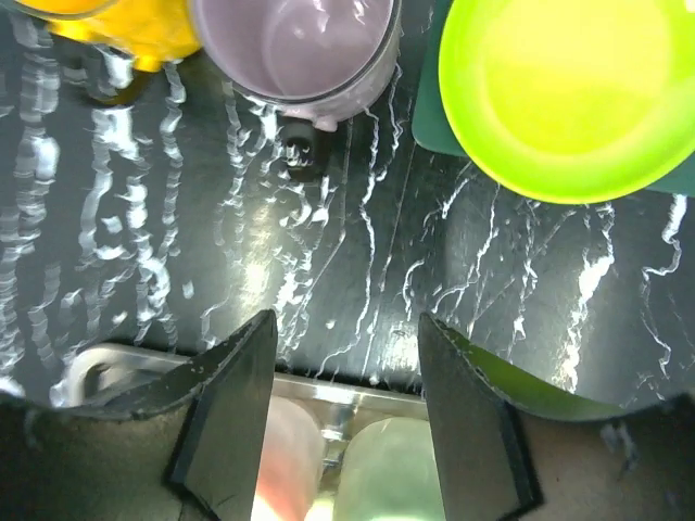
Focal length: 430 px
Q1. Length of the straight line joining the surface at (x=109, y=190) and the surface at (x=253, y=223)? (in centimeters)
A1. 10.4

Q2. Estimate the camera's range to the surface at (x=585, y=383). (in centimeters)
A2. 27.6

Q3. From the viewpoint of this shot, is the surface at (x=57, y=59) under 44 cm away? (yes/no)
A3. yes

